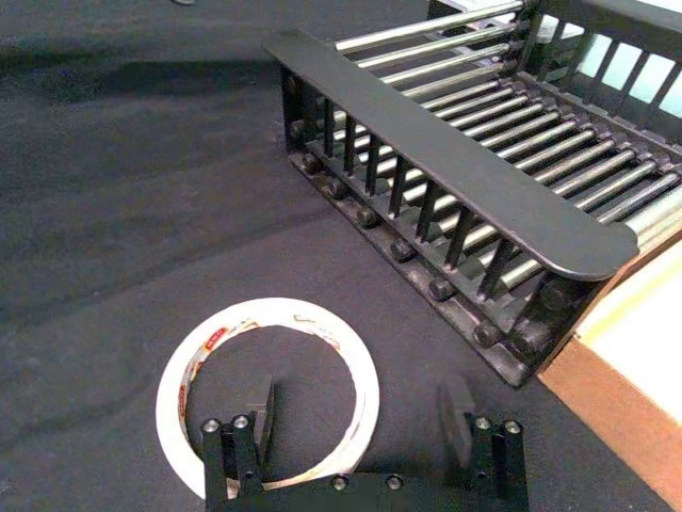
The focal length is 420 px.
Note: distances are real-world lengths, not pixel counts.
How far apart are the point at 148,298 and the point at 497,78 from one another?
33.9 cm

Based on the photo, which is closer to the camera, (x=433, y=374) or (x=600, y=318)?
(x=600, y=318)

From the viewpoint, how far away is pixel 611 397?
0.546 ft

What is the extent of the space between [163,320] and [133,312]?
18 mm

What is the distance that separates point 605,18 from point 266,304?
12.22 inches

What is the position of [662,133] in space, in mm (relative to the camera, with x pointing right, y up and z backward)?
(234, 94, -305)

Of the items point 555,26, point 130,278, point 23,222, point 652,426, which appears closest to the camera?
point 652,426

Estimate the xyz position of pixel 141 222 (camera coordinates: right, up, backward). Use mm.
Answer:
(-127, 25, -262)

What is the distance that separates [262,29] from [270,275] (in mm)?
384

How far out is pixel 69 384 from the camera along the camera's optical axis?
0.19 metres

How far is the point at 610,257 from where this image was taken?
5.01 inches

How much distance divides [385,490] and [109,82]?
433 mm

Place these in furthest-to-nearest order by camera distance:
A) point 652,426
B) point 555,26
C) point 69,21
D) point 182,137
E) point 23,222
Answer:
1. point 69,21
2. point 555,26
3. point 182,137
4. point 23,222
5. point 652,426

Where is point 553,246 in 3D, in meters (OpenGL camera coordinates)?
(0.066, 0.005, -0.130)

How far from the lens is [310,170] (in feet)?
0.94

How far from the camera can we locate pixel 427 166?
15.8 cm

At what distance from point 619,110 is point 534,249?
0.27m

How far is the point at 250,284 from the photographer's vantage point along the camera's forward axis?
229 millimetres

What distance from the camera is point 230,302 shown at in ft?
0.72

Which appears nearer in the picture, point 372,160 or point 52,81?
point 372,160

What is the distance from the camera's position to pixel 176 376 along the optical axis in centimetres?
18.0

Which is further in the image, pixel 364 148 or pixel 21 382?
pixel 364 148

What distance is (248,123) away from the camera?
1.130 ft
